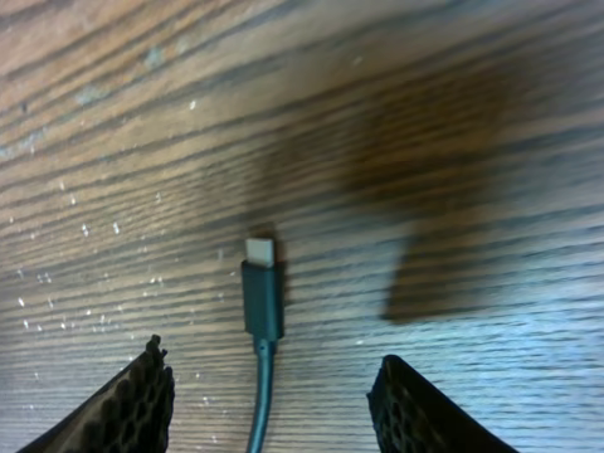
The distance between the camera and pixel 537,262 comes out to 3.7 inches.
The camera sees pixel 524,403 at a depth of 4.2 inches.
The camera sees pixel 169,165 at a depth of 4.3 inches.
Of pixel 451,282 and pixel 501,54, the one farther from the camera is pixel 451,282.
Taking depth into account, pixel 524,403 and pixel 564,273 are 1.5 inches apart.
The estimated depth of pixel 238,173 from the camera is 4.1 inches.
